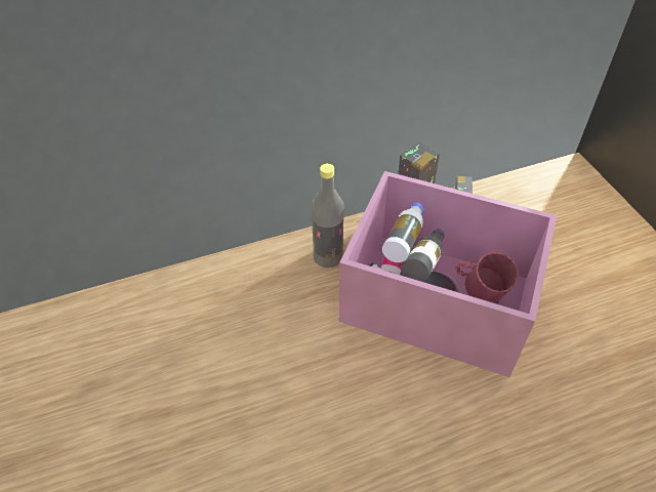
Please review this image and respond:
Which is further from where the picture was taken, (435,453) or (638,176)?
(638,176)

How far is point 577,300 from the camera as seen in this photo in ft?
4.789

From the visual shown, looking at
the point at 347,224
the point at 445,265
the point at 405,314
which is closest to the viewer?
the point at 405,314

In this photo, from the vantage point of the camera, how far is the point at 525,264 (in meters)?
1.471

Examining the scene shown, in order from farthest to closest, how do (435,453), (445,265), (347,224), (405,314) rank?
(347,224), (445,265), (405,314), (435,453)

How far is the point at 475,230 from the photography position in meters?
1.450

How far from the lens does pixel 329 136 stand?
2846 mm

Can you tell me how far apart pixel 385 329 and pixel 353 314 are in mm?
82

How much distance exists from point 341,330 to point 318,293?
4.72 inches

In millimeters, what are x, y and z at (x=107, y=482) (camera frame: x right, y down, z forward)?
(-431, 461, 1185)

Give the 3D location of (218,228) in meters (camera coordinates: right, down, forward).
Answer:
(-0.445, -0.073, 2.472)

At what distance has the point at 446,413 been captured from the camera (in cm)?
127.4

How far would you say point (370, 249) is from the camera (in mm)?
1478

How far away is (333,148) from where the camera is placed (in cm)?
279.3

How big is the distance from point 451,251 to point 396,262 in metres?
0.203

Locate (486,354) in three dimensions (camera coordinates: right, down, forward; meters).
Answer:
(0.339, 0.231, 1.297)

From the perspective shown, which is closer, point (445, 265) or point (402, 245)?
point (402, 245)

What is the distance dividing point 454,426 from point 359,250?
1.385 ft

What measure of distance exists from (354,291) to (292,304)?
0.206 metres

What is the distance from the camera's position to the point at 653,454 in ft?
3.982

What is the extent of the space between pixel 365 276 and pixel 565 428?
0.517m

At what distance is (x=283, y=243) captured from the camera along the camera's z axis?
5.200 ft

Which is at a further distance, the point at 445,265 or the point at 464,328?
the point at 445,265
